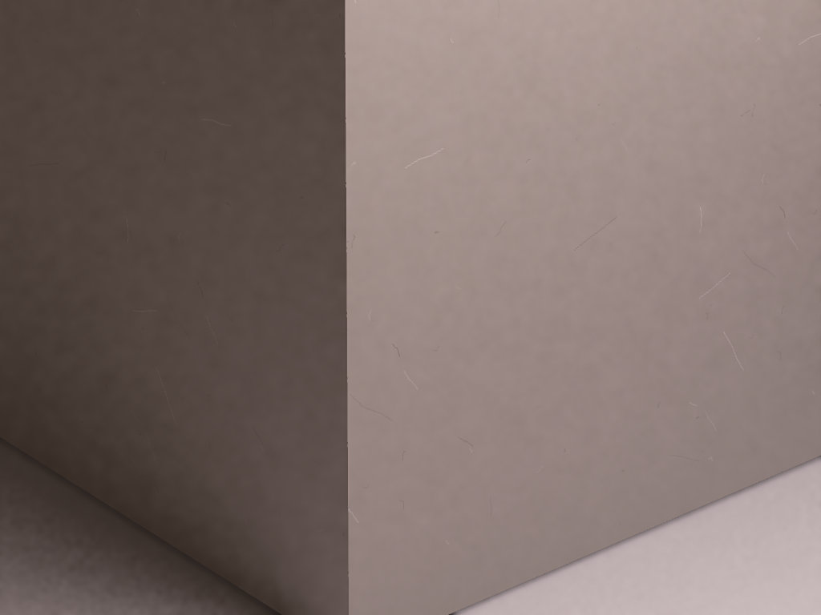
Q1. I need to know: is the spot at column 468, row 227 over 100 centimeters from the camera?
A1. no

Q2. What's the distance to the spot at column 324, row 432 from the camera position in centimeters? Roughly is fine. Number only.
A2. 78

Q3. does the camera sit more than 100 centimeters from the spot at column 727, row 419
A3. no

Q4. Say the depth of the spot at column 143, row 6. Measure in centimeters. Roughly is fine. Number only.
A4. 79

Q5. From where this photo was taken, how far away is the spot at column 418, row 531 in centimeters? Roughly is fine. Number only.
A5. 80

